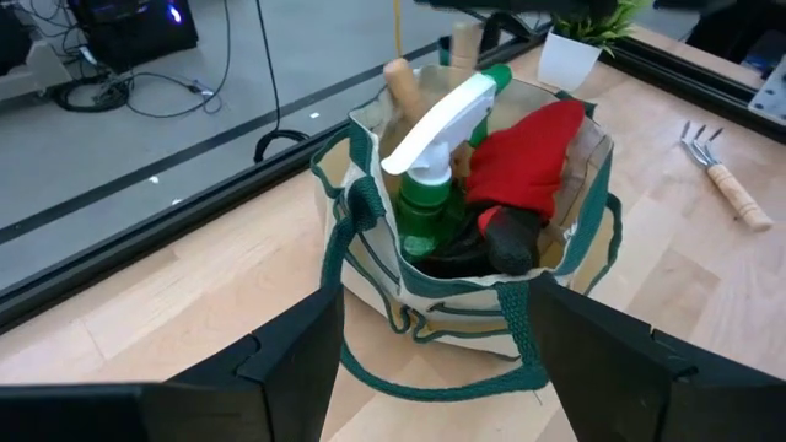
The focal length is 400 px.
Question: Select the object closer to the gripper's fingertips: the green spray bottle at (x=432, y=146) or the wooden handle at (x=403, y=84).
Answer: green spray bottle

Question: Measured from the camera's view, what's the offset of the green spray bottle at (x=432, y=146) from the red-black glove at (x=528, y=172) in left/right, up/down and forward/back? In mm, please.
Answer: left by 57 / up by 13 / back by 11

